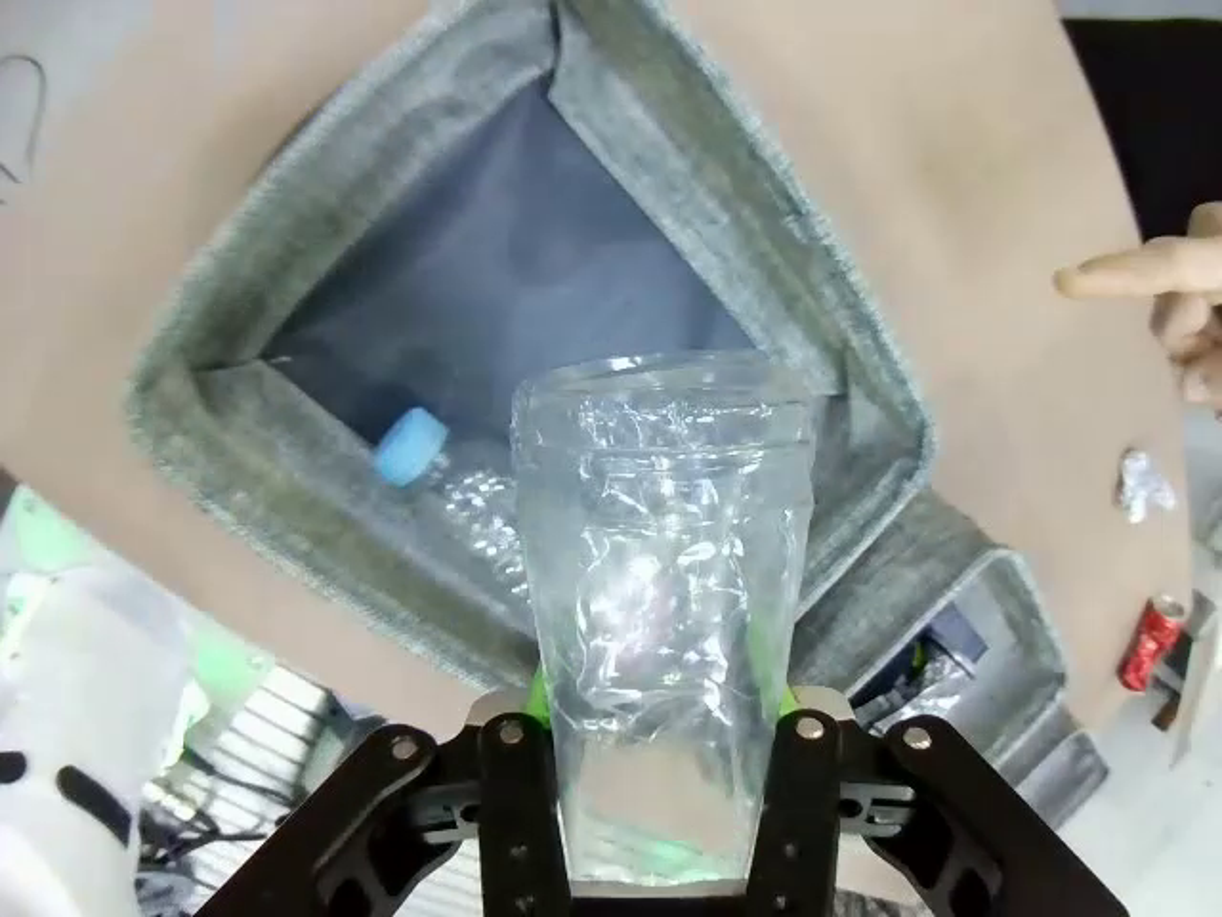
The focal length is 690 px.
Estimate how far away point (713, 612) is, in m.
0.106
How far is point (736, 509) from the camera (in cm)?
10.3
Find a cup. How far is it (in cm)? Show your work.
Pixel: (657, 612)
Edges: (535, 626), (792, 614)
Size in the image = √((792 - 535)² + (626 - 614)²) = 257 px
Real size ≈ 4.2 cm
Distance = focal length × real size / size in the image = 690 × 4.2 / 257 = 11.3 cm
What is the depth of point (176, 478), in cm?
20.3
